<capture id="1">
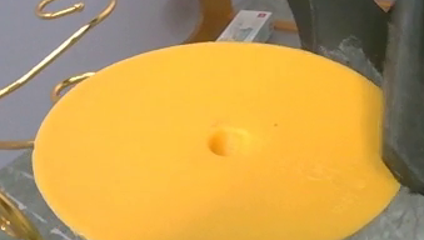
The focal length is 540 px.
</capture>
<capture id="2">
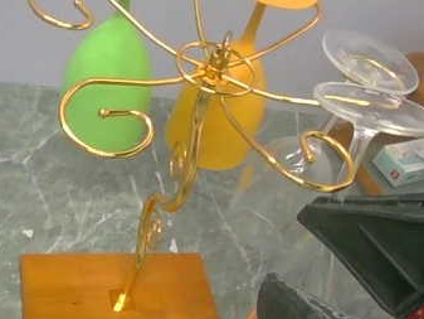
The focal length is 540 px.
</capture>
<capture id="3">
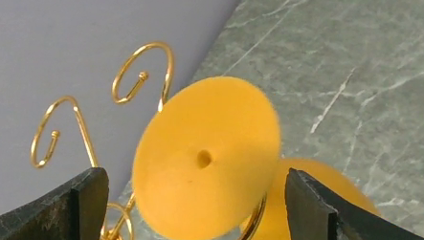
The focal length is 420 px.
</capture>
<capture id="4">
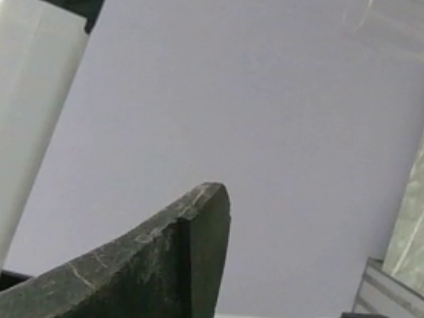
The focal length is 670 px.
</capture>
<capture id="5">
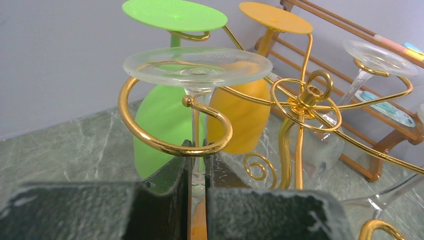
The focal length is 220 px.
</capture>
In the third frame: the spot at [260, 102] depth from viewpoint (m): 0.190
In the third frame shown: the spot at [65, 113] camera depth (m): 0.672
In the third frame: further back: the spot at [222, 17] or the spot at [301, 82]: spot at [222, 17]
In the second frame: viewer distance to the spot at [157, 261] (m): 0.619
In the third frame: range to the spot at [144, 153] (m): 0.194
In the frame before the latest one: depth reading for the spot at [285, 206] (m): 0.807
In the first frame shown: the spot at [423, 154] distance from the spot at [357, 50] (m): 0.081
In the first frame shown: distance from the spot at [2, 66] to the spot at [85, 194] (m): 0.693
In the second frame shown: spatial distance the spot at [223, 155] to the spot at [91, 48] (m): 0.150
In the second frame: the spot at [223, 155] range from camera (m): 0.502
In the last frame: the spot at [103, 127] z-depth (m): 0.479
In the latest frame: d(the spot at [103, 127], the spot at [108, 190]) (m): 0.497
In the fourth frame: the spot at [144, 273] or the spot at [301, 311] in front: spot at [144, 273]
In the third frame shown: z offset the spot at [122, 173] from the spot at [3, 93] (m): 0.171
